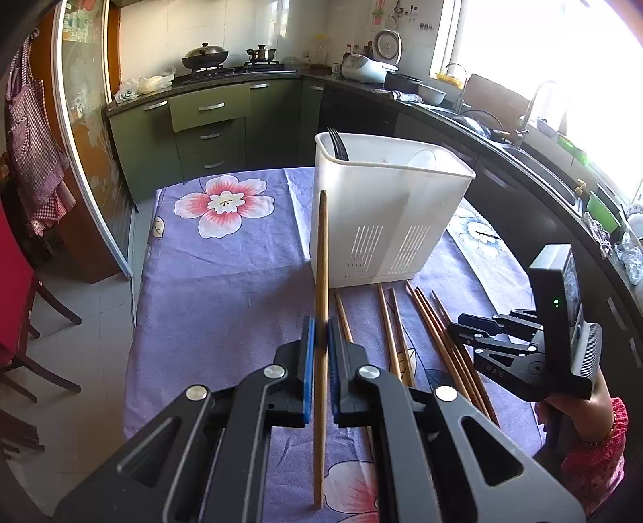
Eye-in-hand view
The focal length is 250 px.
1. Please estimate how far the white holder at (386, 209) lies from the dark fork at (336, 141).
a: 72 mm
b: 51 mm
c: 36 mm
a
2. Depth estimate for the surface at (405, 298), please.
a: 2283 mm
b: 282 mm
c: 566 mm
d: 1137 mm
b
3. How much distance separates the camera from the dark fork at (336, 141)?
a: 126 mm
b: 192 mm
b
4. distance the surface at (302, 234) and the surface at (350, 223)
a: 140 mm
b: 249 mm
a
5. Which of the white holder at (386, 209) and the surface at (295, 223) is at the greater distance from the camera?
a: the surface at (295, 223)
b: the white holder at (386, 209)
a
